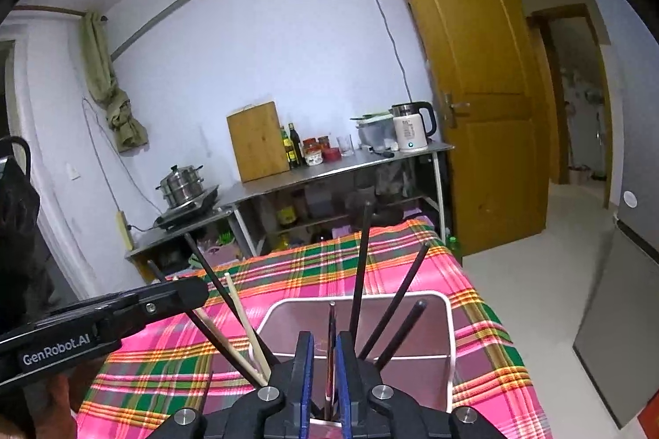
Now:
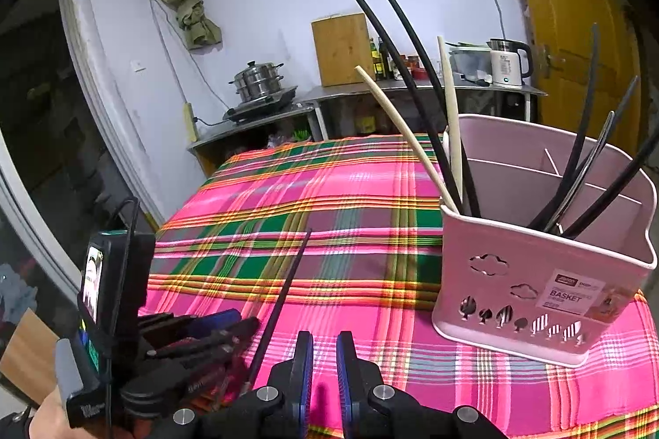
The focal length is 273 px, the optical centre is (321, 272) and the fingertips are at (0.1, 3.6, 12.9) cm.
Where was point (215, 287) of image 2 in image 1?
[153, 422]
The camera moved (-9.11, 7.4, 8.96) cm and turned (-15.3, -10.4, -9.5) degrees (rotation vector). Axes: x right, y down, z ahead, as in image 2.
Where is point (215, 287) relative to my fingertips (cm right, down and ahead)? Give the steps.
Same point in image 1: (153, 422)
Lens distortion: too large to triangulate
Depth ~ 30.2 cm
Right of the camera ~ -12.4 cm
Down from the camera ~ 1.8 cm
From the fingertips = (right, down, depth) - fingertips = (-12.4, 1.8, 30.2) - (0.1, 3.6, 12.9) = (-12.5, -1.8, 17.3) cm
Between the fingers? no
